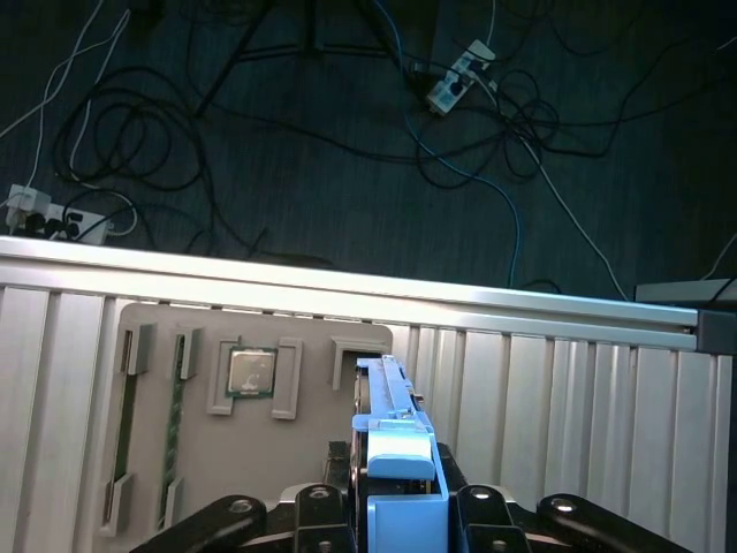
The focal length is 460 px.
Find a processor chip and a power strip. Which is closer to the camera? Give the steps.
Processor chip: pixel (251, 363), depth ~ 34.2 cm
Power strip: pixel (451, 89), depth ~ 125.2 cm
Compare the depths: 34.2 < 125.2
Closer: processor chip
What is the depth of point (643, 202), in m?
1.324
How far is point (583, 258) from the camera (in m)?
1.291
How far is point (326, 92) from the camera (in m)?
1.225
